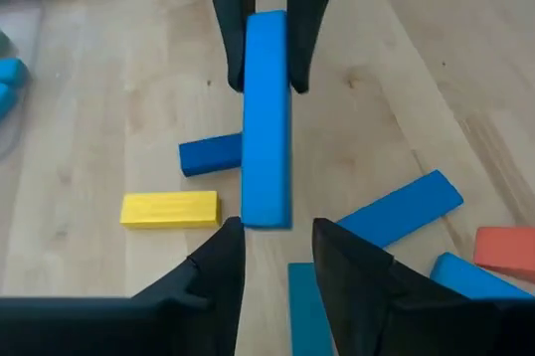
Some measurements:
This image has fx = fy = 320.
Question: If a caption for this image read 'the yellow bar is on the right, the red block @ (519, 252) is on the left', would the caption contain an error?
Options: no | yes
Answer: yes

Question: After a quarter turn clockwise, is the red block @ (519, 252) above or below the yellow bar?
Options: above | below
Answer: below

